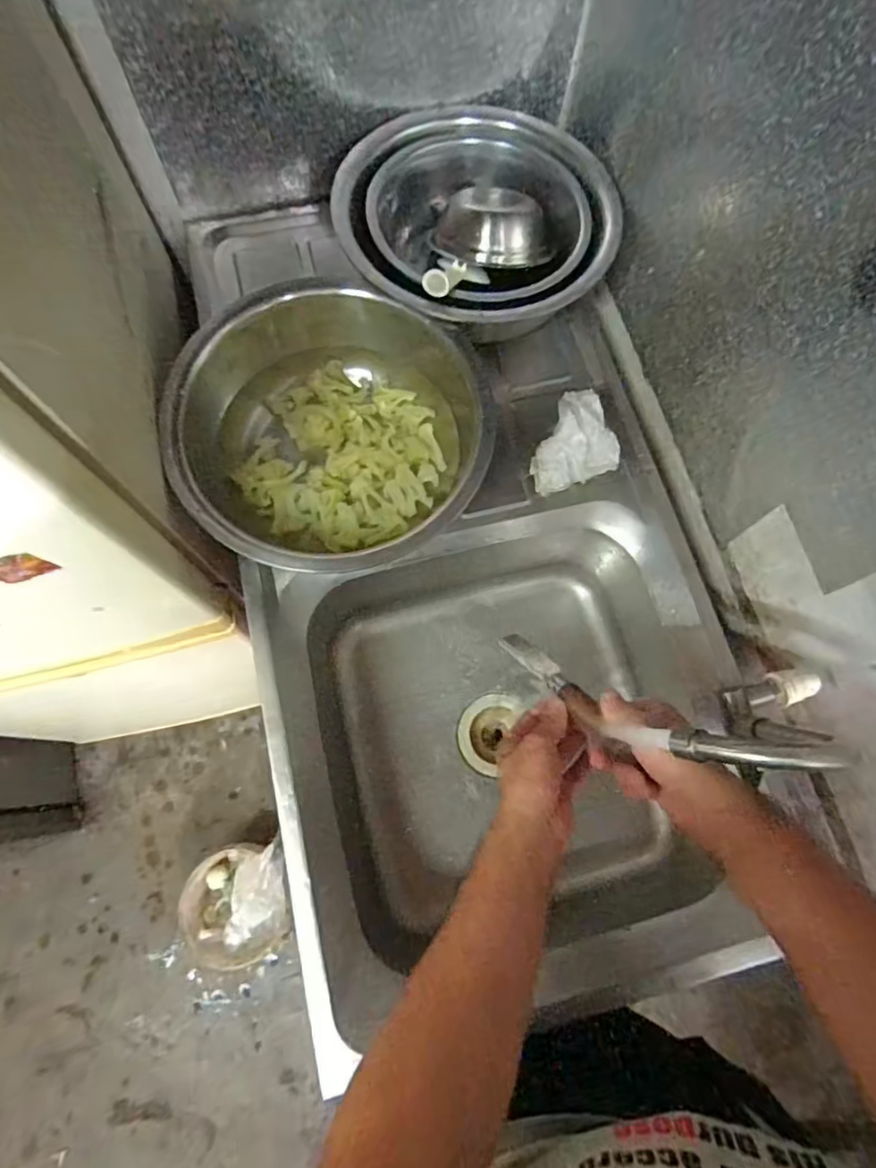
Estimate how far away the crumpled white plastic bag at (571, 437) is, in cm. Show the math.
Edge pixels: (566, 392), (566, 490)
Physical span ≈ 11.5 cm
Span in pixels = 490 - 392 = 98 px
Focal length ≈ 570 px
Depth = focal length · physical span / span in pixels = 570 · 11.5 / 98 = 66.9 cm
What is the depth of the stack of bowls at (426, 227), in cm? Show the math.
Edge pixels: (331, 221), (622, 221)
Physical span ≈ 35.8 cm
Span in pixels = 622 - 331 = 291 px
Depth = focal length · physical span / span in pixels = 570 · 35.8 / 291 = 70.1 cm
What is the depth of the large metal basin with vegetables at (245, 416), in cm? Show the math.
Edge pixels: (159, 425), (495, 425)
Physical span ≈ 36.9 cm
Span in pixels = 495 - 159 = 336 px
Depth = focal length · physical span / span in pixels = 570 · 36.9 / 336 = 62.6 cm
